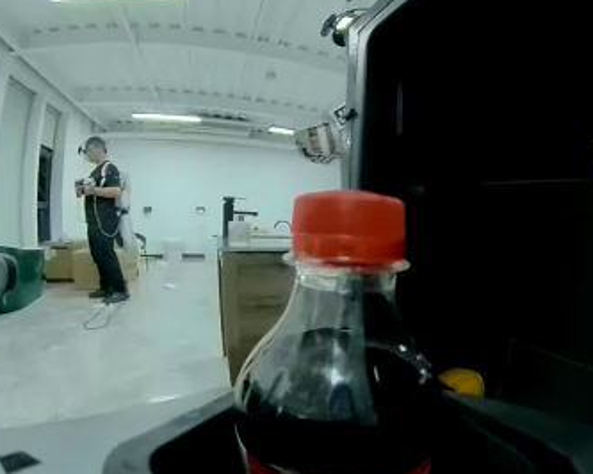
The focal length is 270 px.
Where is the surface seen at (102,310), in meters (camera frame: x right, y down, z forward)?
(-1.890, 0.669, 2.318)

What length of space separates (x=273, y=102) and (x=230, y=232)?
4520mm

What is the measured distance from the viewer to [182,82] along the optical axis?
12.959 feet

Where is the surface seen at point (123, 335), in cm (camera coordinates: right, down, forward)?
(-132.7, 71.4, 183.2)

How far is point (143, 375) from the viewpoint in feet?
4.39

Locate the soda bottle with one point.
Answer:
(332, 396)

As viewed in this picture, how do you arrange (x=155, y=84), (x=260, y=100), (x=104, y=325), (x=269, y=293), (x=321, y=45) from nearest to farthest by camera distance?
(x=269, y=293) → (x=104, y=325) → (x=321, y=45) → (x=155, y=84) → (x=260, y=100)

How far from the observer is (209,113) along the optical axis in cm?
494.0

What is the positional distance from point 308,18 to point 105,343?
340.0 cm

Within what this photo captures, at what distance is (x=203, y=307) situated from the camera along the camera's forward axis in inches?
102.57

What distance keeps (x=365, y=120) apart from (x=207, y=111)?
5.45 meters

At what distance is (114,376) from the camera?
4.209 ft

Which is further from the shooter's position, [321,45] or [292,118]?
[292,118]

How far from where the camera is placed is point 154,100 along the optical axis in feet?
13.62

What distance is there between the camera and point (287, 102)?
467.4 centimetres

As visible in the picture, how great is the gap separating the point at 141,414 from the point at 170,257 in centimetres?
508.3

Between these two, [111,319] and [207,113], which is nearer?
[111,319]

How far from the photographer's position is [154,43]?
8.422 feet
